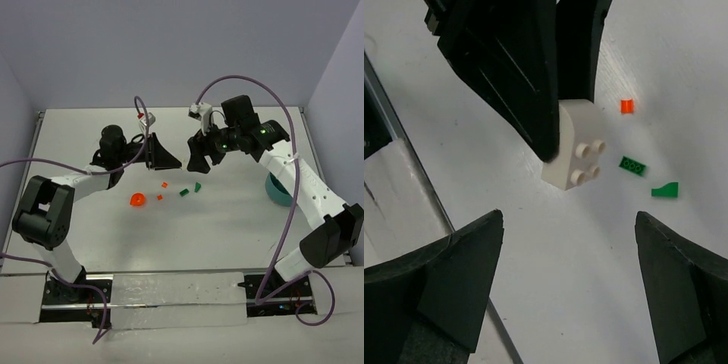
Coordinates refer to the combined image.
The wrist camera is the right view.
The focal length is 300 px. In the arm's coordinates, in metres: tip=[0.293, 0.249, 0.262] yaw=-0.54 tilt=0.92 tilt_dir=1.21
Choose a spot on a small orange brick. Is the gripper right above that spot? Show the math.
Small orange brick: pixel (627, 104)
Going straight down, the gripper lands at: (618, 200)
Offset right in the picture ≈ 0.013 m
Offset up in the picture ≈ 0.123 m
Picture right, in the arm's axes = (cos(yaw), sin(yaw)) = (cos(-0.54), sin(-0.54)) = (0.858, -0.514)
Picture up, in the arm's axes = (-sin(yaw), cos(yaw)) = (0.514, 0.858)
Move = offset right × picture right + offset up × picture up = 0.013 × (0.858, -0.514) + 0.123 × (0.514, 0.858) = (0.074, 0.099) m
New position = tip + move = (0.293, 0.249) + (0.074, 0.099) = (0.367, 0.348) m
Length of the move = √(0.074² + 0.099²) = 0.124 m
Lined up (within 0.02 m)? 0.124 ≥ 0.02, so no
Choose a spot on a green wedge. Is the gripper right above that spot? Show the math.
Green wedge: pixel (665, 190)
Going straight down, the gripper lands at: (618, 200)
Offset right in the picture ≈ 0.059 m
Offset up in the picture ≈ 0.013 m
Picture right, in the arm's axes = (cos(yaw), sin(yaw)) = (cos(-0.54), sin(-0.54)) = (0.858, -0.514)
Picture up, in the arm's axes = (-sin(yaw), cos(yaw)) = (0.514, 0.858)
Move = offset right × picture right + offset up × picture up = 0.059 × (0.858, -0.514) + 0.013 × (0.514, 0.858) = (0.057, -0.019) m
New position = tip + move = (0.293, 0.249) + (0.057, -0.019) = (0.350, 0.230) m
Length of the move = √(0.057² + (-0.019)²) = 0.060 m
Lined up (within 0.02 m)? 0.060 ≥ 0.02, so no
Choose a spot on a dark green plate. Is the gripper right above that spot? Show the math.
Dark green plate: pixel (633, 164)
Going straight down, the gripper lands at: (618, 200)
Offset right in the picture ≈ 0.020 m
Offset up in the picture ≈ 0.046 m
Picture right, in the arm's axes = (cos(yaw), sin(yaw)) = (cos(-0.54), sin(-0.54)) = (0.858, -0.514)
Picture up, in the arm's axes = (-sin(yaw), cos(yaw)) = (0.514, 0.858)
Move = offset right × picture right + offset up × picture up = 0.020 × (0.858, -0.514) + 0.046 × (0.514, 0.858) = (0.041, 0.029) m
New position = tip + move = (0.293, 0.249) + (0.041, 0.029) = (0.334, 0.278) m
Length of the move = √(0.041² + 0.029²) = 0.050 m
Lined up (within 0.02 m)? 0.050 ≥ 0.02, so no
